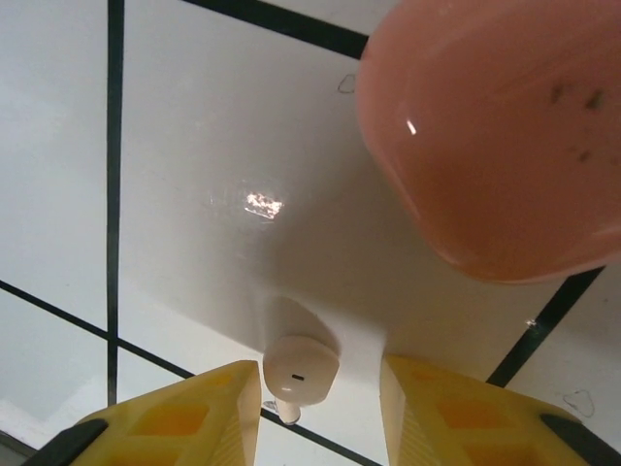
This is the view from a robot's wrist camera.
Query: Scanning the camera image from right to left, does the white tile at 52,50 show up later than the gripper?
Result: yes
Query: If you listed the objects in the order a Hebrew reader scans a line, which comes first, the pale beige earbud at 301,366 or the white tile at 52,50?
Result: the pale beige earbud
